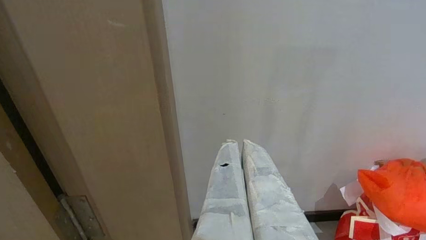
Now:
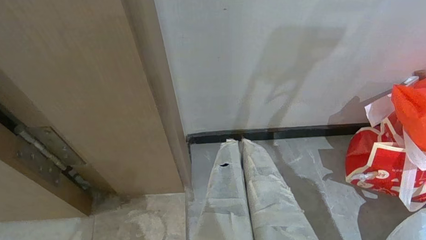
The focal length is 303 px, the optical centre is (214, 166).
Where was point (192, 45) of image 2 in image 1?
[199, 140]
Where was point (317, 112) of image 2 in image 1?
[303, 199]
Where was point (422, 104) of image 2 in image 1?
[381, 181]
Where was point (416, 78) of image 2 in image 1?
[377, 166]
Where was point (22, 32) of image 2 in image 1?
[90, 117]
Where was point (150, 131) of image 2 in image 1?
[164, 199]
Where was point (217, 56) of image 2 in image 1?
[217, 149]
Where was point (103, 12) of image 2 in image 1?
[145, 105]
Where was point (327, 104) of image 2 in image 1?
[310, 190]
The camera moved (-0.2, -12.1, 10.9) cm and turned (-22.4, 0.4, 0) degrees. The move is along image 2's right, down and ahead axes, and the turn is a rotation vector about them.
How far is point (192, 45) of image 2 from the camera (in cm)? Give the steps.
Same point in image 1: (199, 140)
Lens distortion: small
Without the rotation = (199, 140) rotated by (22.4, -0.4, 0) degrees = (195, 10)
Shift in y = 10 - 45 = -35 px
Pixels from centre = 10 - 166 = -156 px
Depth = (focal length * move down - pixels from centre * move ahead) / shift = (303 * (-12.1) - (-156) * 10.9) / (-35) = (-3666.3 - (-1700.4)) / (-35) = -1965.9 / (-35) = 56.2 cm
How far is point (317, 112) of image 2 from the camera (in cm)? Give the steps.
Same point in image 1: (303, 199)
Lens distortion: small
Without the rotation = (303, 199) rotated by (22.4, -0.4, 0) degrees = (304, 78)
Shift in y = 78 - 112 = -34 px
Pixels from centre = 78 - 166 = -88 px
Depth = (focal length * move down - pixels from centre * move ahead) / shift = (303 * (-12.1) - (-88) * 10.9) / (-34) = (-3666.3 - (-959.2)) / (-34) = -2707.1 / (-34) = 79.6 cm
